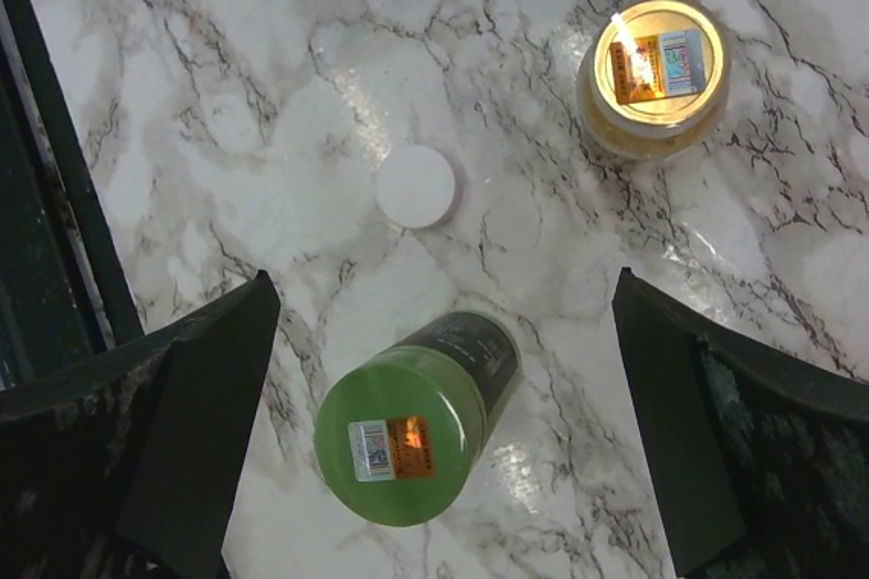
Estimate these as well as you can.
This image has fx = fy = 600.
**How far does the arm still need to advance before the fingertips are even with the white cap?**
10.9 cm.

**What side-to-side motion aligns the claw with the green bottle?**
Left by 1.3 cm.

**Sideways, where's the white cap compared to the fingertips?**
Left by 1.8 cm.

